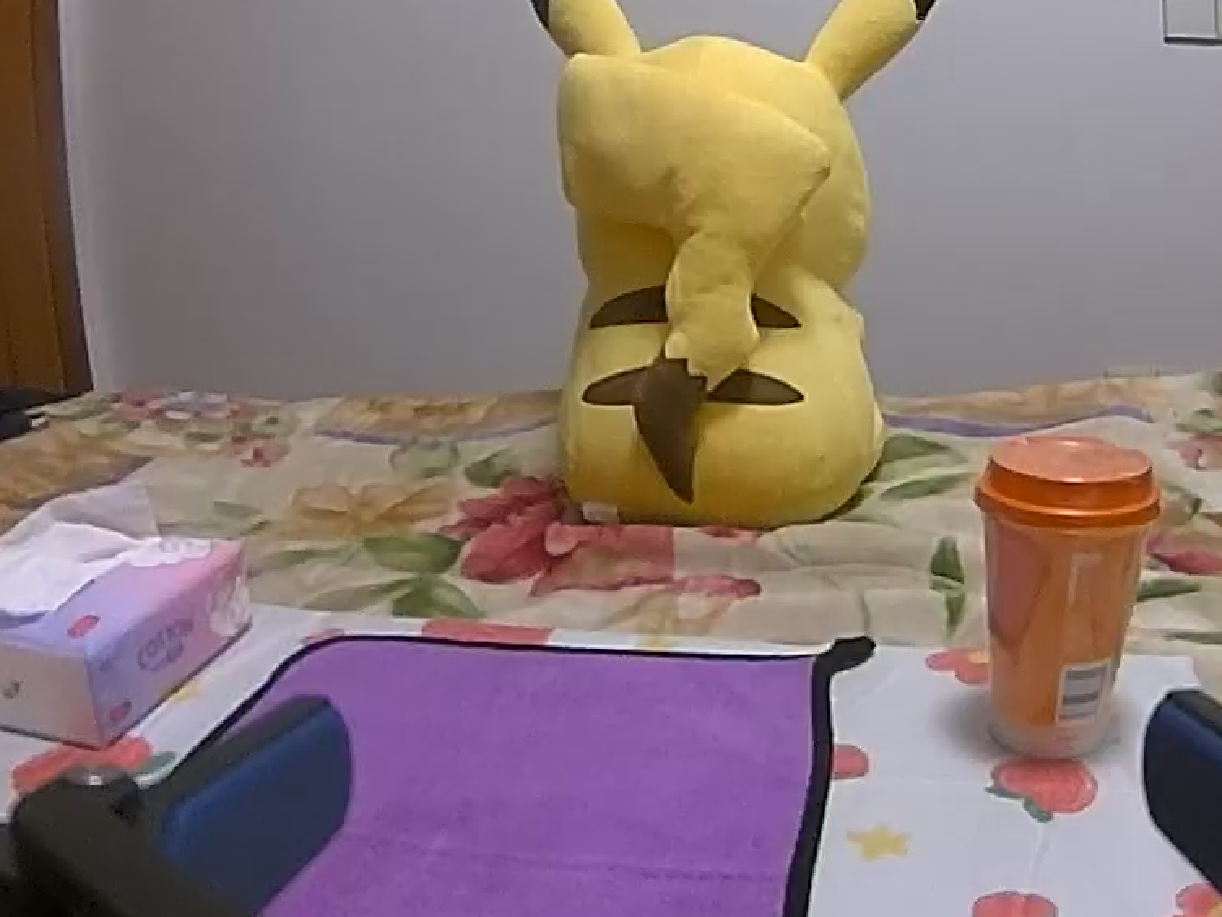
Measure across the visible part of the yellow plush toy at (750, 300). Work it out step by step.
True size: about 35.3 cm
Endpoints: (740, 43), (759, 526)
Apparent size = sqrt((759 - 740)^2 + (526 - 43)^2) = 483 px
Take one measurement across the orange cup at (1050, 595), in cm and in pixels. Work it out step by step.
True size: about 6.6 cm
Endpoints: (985, 595), (1135, 595)
Apparent size = 1135 - 985 = 150 px
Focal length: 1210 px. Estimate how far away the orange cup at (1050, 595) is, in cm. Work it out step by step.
Depth = focal length * true size / apparent size = 1210 * 6.6 / 150 = 53.2 cm
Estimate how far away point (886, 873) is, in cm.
44.4
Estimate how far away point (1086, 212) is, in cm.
178.7
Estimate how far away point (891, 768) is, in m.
0.521
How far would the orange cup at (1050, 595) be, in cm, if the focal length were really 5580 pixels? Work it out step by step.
Depth = focal length * true size / apparent size = 5580 * 6.6 / 150 = 245.5 cm
